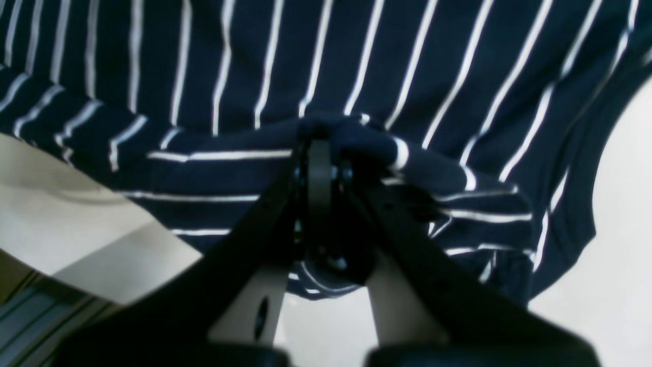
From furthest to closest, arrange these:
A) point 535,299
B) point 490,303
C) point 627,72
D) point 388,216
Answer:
1. point 535,299
2. point 627,72
3. point 388,216
4. point 490,303

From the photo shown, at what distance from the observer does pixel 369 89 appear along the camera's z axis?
6.05 inches

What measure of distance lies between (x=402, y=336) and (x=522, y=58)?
0.150 m

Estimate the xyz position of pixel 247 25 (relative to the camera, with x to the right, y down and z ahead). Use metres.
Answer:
(-0.044, -0.087, 0.153)

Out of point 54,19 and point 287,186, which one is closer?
point 287,186

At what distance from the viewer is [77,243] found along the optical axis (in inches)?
9.12

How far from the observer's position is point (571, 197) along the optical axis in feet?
0.533

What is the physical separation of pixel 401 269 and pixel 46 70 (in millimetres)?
234

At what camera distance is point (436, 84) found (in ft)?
0.485

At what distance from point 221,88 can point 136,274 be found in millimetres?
182

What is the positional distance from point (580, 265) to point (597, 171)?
7.0cm

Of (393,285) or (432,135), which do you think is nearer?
(393,285)

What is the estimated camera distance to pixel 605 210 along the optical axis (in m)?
0.178

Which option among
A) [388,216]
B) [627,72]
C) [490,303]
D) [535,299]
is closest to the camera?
[490,303]

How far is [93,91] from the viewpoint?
0.170m

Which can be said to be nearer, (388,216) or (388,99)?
(388,216)

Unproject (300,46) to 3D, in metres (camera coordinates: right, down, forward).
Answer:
(-0.014, -0.074, 0.151)

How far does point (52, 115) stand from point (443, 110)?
232 mm

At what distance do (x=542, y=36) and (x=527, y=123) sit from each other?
1.68 inches

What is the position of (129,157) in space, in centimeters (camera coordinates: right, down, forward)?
(-11.7, -1.6, 16.5)

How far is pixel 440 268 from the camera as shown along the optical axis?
0.061 meters

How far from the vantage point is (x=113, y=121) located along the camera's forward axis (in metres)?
0.168

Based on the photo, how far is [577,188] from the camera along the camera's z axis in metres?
0.162
